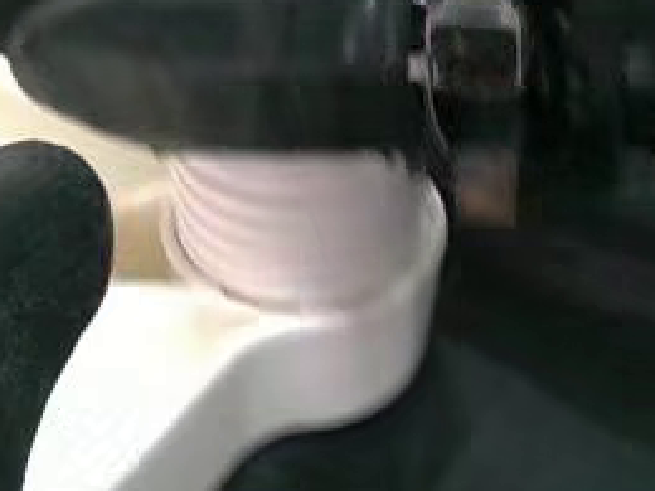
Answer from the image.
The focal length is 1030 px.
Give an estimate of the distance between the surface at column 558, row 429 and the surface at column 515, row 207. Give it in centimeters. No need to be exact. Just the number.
6
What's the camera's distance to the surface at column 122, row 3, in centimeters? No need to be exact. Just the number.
14
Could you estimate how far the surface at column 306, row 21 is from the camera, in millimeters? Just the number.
131
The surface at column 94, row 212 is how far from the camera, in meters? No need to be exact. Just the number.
0.10
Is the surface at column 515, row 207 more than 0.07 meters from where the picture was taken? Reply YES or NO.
YES
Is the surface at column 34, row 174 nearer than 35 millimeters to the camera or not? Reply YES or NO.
NO
